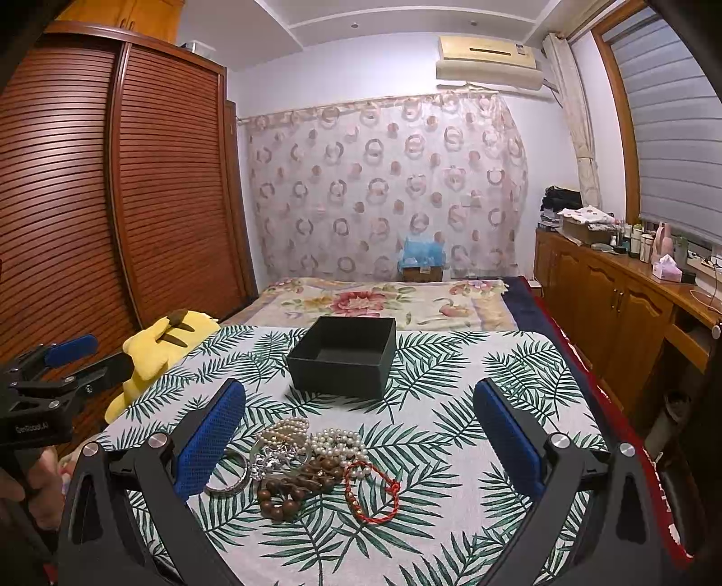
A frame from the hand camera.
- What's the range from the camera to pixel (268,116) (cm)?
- 193 cm, roughly.
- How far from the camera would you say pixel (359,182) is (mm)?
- 2072 mm, roughly.
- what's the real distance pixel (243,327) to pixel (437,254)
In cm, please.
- Roughly 181 cm.
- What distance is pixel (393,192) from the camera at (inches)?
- 81 in or so.
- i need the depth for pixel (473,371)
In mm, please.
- Around 373 mm.
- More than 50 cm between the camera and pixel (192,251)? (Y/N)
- Y
